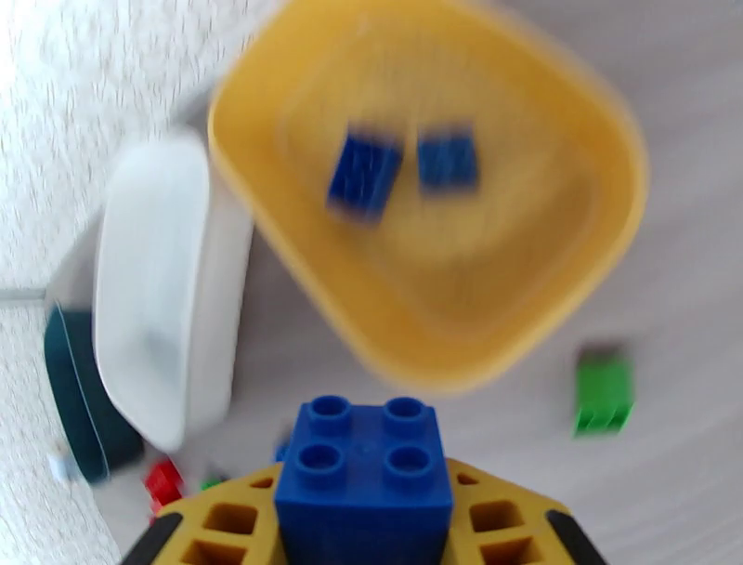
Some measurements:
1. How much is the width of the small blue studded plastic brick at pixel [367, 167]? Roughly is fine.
3 cm
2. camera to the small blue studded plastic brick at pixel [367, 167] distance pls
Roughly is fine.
22 cm
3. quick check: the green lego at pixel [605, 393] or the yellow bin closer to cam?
the green lego
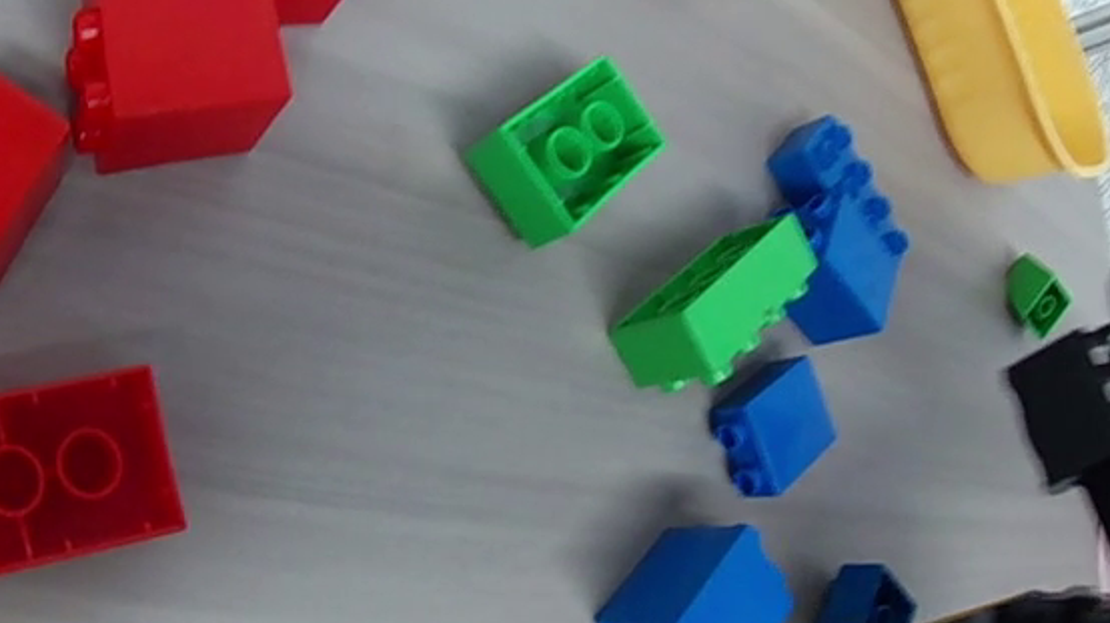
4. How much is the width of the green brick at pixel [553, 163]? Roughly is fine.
3 cm
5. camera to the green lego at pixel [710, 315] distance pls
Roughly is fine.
22 cm
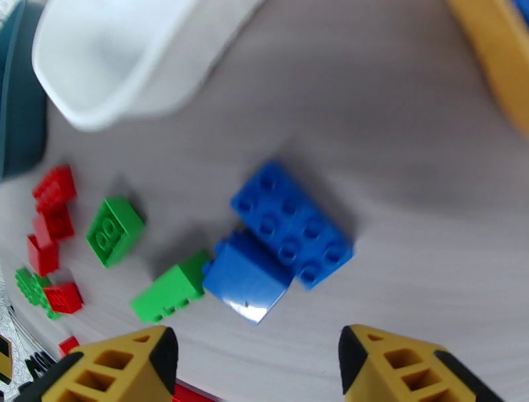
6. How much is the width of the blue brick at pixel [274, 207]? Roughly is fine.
3 cm
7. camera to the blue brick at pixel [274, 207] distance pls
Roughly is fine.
13 cm
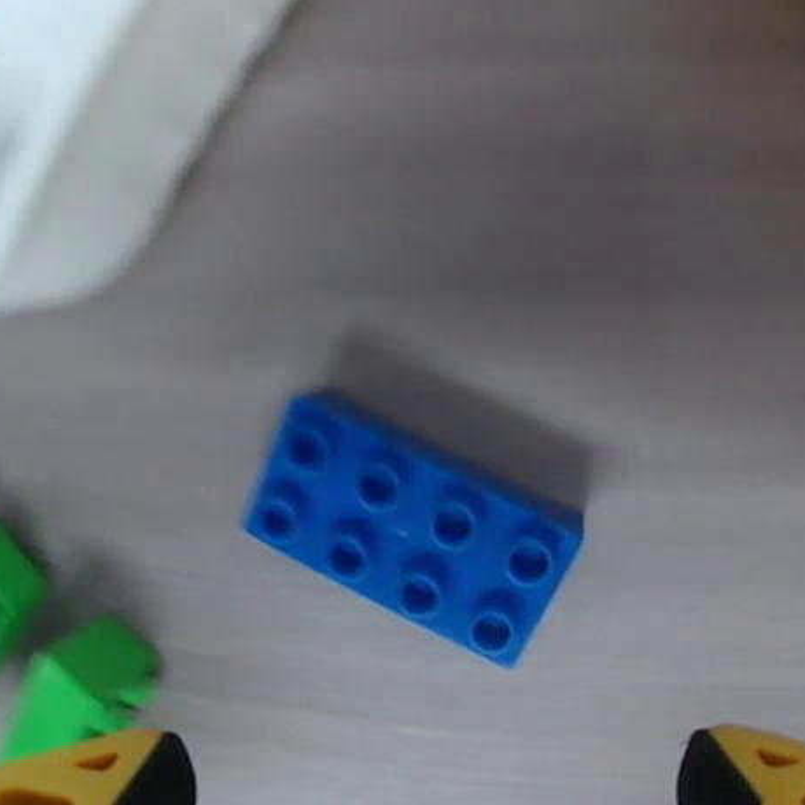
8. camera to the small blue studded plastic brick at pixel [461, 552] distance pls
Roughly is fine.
14 cm
